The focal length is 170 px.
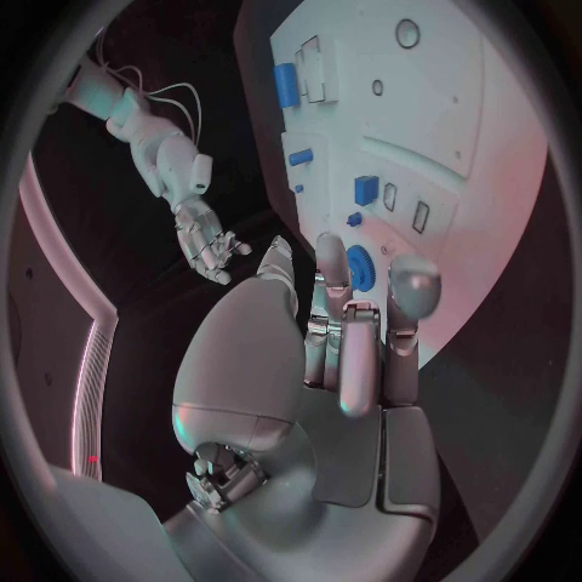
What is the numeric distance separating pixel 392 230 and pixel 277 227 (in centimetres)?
91.5

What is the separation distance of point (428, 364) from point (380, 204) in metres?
0.178

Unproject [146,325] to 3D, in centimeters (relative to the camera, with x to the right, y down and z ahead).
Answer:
(-98.8, 18.3, 84.3)

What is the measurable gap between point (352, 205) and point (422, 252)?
0.111m

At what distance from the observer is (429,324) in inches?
6.09

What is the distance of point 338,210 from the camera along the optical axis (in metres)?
0.245

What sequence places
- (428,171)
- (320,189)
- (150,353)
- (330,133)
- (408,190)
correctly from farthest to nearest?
1. (150,353)
2. (320,189)
3. (330,133)
4. (408,190)
5. (428,171)

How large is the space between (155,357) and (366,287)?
102.4cm

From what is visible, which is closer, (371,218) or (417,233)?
(417,233)

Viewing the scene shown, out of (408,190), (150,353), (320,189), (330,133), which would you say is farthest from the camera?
(150,353)

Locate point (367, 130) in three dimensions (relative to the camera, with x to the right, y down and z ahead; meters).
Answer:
(0.072, -0.126, 0.123)

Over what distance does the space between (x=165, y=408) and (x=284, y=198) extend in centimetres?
84.6

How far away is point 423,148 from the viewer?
3.35 inches

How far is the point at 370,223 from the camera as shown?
194mm

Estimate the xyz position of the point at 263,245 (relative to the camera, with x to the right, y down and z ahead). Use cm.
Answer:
(-17.7, -21.9, 96.5)

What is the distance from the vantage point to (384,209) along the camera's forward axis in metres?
0.155

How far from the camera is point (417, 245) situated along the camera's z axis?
5.22 inches

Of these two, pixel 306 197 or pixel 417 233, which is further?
pixel 306 197

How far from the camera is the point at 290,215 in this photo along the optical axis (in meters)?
0.470

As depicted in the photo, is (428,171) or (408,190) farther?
(408,190)

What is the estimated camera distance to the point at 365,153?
14.4 centimetres

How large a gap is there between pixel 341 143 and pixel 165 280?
135.4 cm

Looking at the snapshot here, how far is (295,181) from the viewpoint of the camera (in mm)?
311
